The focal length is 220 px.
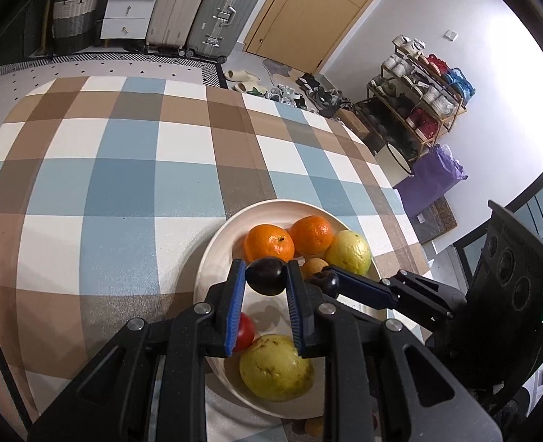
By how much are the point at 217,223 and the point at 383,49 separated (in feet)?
7.265

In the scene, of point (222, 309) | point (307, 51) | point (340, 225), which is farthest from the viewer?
point (307, 51)

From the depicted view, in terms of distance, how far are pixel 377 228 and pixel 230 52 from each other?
1.568 m

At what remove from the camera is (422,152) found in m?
1.176

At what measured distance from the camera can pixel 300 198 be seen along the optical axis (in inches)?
10.35

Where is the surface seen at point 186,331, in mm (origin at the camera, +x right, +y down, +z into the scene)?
(-30, 40, 68)

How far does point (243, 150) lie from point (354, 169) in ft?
0.726

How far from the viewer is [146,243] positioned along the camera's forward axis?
15.1 cm

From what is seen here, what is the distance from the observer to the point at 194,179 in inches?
7.92

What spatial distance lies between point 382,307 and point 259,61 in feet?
6.975

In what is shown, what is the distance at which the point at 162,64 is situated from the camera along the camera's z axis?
3.208 ft

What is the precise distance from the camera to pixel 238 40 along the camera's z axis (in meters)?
1.502

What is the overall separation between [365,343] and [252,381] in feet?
0.255

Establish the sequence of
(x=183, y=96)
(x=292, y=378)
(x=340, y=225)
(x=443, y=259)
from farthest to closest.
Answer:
1. (x=443, y=259)
2. (x=183, y=96)
3. (x=340, y=225)
4. (x=292, y=378)

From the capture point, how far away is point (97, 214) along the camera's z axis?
0.452 feet

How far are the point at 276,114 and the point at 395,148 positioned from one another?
1185mm

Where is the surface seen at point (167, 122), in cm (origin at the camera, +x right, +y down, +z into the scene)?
(-12.1, -11.4, 21.9)

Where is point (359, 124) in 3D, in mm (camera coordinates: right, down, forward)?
(627, -669, 1363)

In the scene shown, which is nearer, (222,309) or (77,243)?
(222,309)

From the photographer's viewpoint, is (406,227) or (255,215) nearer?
(255,215)

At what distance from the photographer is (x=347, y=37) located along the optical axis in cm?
161.4

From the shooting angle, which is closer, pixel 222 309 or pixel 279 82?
pixel 222 309

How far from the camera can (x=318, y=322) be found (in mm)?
80
